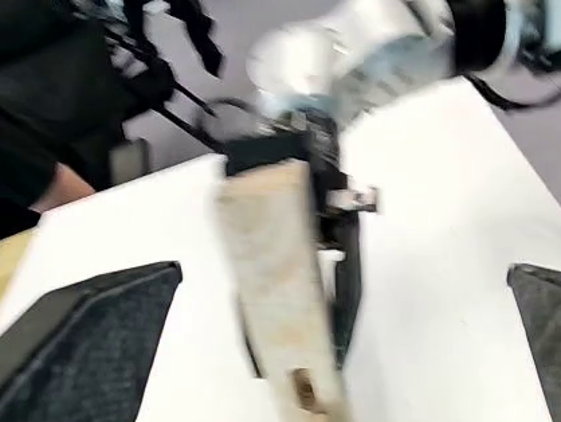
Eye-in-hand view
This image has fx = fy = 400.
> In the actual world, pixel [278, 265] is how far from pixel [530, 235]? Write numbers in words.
two hundred seventy-six millimetres
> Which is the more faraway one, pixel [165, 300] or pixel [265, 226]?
pixel [265, 226]
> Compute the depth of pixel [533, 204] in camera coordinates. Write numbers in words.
three hundred fifty-eight millimetres
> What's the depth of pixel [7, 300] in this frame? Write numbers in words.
five hundred eighty-eight millimetres
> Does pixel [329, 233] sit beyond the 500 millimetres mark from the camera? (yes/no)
no
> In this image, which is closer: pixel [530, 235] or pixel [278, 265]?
pixel [278, 265]
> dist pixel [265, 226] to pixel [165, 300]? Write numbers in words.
eighty-five millimetres
